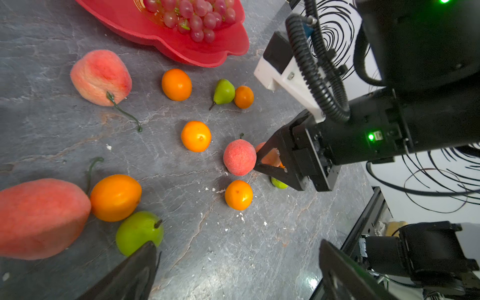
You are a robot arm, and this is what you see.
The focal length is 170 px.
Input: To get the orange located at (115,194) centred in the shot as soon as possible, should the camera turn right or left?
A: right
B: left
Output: B
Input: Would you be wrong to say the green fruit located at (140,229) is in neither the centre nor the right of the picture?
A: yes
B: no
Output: B
